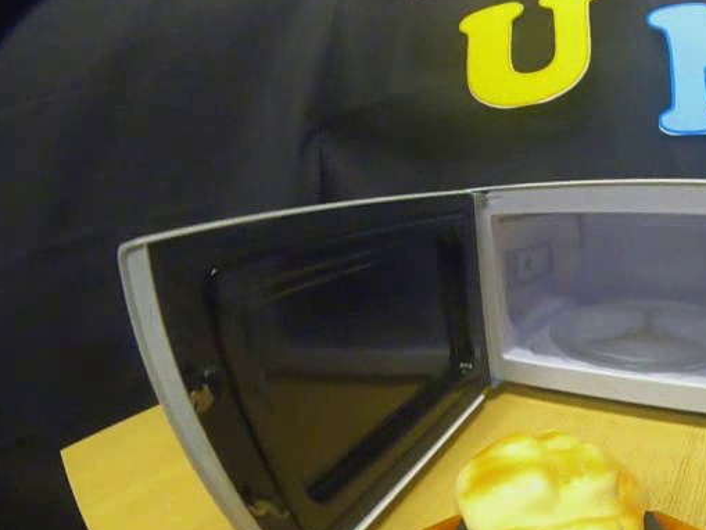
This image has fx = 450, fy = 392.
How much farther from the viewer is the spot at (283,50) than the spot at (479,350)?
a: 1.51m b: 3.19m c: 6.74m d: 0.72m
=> d: 0.72m
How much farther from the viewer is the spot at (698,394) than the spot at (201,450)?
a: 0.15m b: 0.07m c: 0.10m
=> b: 0.07m
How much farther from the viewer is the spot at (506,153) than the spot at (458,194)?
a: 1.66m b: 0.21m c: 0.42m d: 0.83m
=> c: 0.42m
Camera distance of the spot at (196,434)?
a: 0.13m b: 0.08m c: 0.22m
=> c: 0.22m
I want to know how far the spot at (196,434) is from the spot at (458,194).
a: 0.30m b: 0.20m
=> a: 0.30m
